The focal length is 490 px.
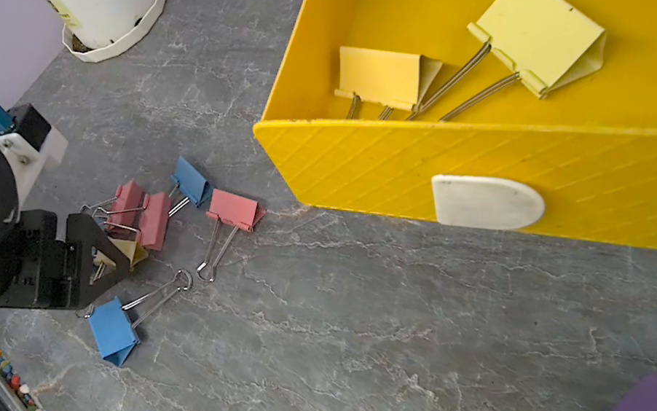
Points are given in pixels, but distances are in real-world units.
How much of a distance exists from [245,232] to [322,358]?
0.130 meters

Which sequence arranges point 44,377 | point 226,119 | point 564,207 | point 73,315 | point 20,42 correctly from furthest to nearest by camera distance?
point 20,42
point 226,119
point 73,315
point 44,377
point 564,207

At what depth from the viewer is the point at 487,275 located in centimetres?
37.7

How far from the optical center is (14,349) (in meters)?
0.427

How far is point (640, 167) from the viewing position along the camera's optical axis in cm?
17.8

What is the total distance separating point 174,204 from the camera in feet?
1.552

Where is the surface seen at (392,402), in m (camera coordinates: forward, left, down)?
(0.344, -0.041, 0.126)

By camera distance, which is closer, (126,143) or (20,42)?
(126,143)

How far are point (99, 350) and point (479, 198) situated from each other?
0.337 m

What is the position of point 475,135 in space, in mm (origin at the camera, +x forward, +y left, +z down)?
(183, -48, -22)

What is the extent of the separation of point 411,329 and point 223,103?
30.4 cm

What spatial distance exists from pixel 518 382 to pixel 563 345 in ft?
0.119

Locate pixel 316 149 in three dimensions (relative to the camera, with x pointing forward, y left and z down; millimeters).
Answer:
(211, 7, -22)

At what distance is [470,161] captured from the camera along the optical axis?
7.63 inches

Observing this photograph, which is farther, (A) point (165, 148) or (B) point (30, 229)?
(A) point (165, 148)

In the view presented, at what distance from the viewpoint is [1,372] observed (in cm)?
43.6

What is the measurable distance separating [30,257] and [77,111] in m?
0.331

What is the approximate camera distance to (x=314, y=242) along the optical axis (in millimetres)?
420

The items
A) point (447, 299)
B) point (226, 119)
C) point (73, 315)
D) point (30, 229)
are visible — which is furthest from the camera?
point (226, 119)

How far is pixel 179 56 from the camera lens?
58.7cm

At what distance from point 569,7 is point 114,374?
39.0 cm

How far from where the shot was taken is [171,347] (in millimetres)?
395
